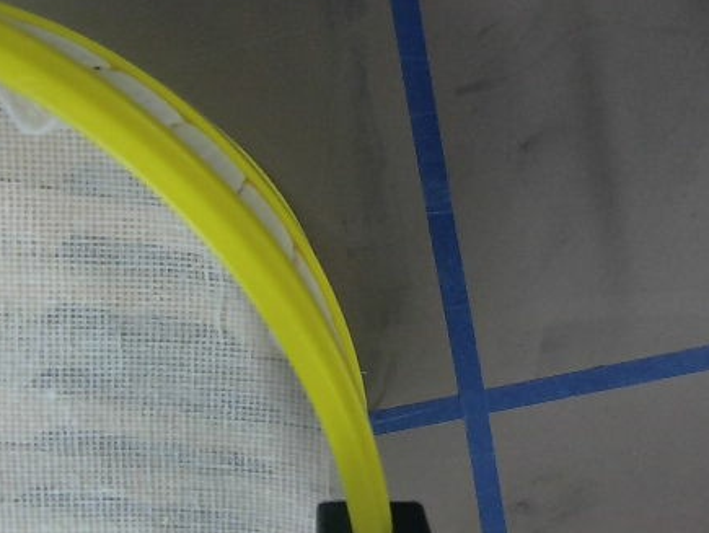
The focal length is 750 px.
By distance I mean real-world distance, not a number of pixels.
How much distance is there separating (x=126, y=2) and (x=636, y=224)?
8.05 inches

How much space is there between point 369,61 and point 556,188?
0.277 feet

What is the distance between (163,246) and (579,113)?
0.182 m

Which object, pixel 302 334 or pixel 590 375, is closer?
pixel 302 334

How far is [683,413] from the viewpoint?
304 mm

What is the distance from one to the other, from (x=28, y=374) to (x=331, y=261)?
13.5 cm

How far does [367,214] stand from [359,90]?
0.148 ft

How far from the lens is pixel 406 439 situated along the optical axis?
0.973ft

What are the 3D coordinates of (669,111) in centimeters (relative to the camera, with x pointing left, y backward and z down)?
(-11.6, -28.5, -5.7)

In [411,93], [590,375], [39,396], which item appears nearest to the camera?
[39,396]

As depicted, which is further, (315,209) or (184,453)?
(315,209)

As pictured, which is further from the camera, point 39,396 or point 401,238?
point 401,238

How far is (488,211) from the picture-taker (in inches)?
11.22

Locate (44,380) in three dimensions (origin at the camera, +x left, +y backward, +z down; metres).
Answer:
(0.071, -0.168, 0.026)

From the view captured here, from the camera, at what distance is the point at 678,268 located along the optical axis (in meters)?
0.295

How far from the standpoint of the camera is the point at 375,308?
0.942 feet

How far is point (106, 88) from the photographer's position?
0.123 metres

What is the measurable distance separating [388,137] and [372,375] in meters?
0.091

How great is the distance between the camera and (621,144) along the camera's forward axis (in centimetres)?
28.5

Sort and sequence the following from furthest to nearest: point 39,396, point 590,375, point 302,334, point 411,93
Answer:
1. point 590,375
2. point 411,93
3. point 39,396
4. point 302,334

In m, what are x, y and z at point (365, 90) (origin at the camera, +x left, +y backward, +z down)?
(-0.004, -0.274, -0.064)

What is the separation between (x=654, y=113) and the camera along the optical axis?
284 millimetres

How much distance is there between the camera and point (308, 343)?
13.1 cm
